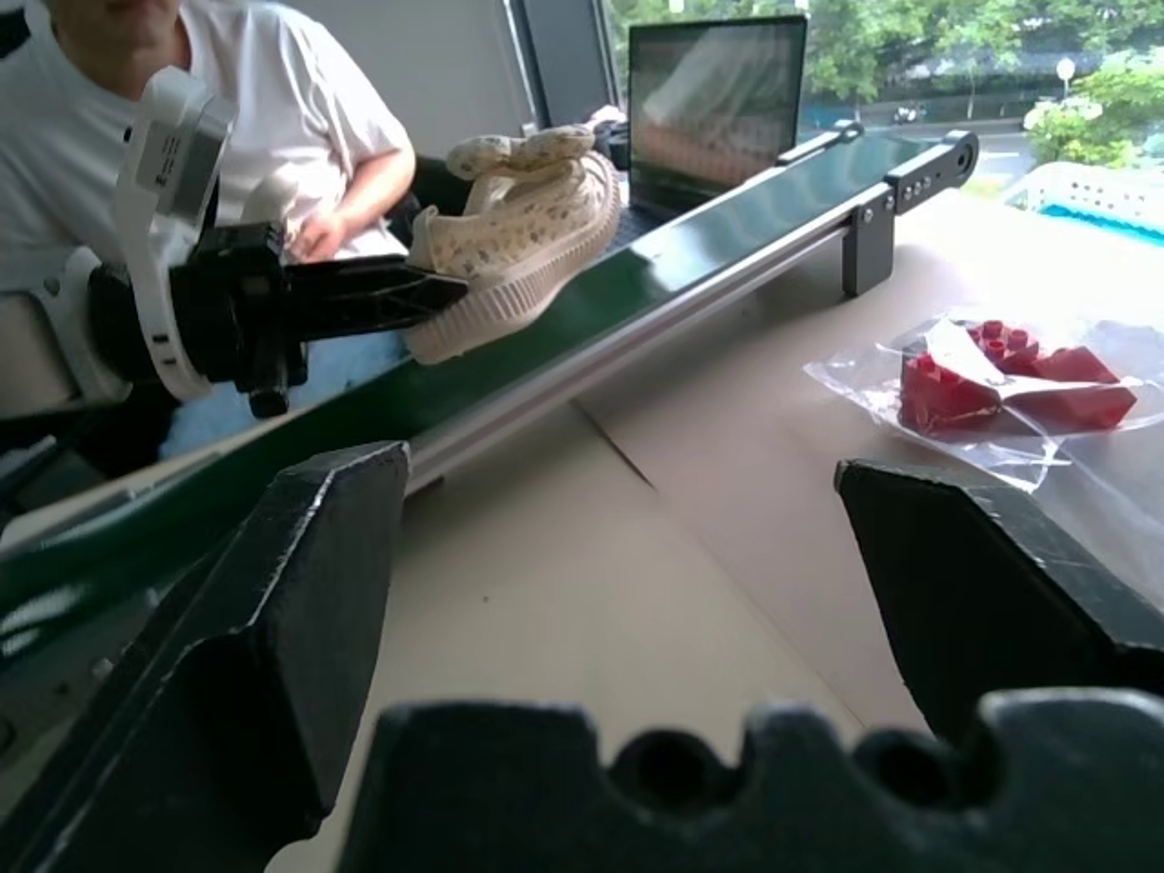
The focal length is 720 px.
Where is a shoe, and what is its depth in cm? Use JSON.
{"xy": [542, 208], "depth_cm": 30.2}
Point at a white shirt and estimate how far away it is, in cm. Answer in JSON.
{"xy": [313, 117], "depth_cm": 91.0}
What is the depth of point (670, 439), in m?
0.396
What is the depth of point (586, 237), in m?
0.312
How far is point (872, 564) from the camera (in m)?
0.094
